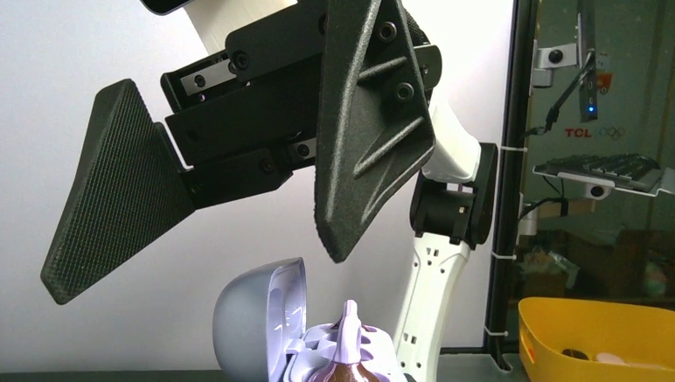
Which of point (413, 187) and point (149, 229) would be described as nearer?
point (149, 229)

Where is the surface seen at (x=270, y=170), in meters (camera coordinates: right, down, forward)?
(-0.030, -0.010, 0.172)

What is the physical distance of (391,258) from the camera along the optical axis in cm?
74.0

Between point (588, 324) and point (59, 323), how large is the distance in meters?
1.021

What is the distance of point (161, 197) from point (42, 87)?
2.228 ft

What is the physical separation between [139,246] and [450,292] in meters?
0.379

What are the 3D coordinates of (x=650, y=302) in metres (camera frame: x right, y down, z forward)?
(2.325, 0.833, 2.778)

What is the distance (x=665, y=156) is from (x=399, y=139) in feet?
10.643

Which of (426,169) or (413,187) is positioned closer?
(426,169)

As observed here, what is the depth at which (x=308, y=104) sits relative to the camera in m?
0.159

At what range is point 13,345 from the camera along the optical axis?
734 millimetres

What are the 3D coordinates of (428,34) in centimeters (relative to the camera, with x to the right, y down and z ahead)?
(16.1, -27.5, 66.1)

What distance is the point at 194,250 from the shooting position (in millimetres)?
718

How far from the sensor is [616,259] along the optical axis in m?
2.698

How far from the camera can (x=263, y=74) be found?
154mm

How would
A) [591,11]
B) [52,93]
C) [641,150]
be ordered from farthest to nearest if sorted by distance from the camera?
[641,150]
[52,93]
[591,11]

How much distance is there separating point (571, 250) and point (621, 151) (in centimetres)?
75.8

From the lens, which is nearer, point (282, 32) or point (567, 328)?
point (282, 32)

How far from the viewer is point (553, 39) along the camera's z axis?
2316 millimetres

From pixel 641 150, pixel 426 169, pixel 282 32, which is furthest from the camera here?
pixel 641 150

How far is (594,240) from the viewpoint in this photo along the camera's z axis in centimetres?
267.5

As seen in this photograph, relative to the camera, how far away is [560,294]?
2.829 metres

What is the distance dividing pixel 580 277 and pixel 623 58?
60.47 inches
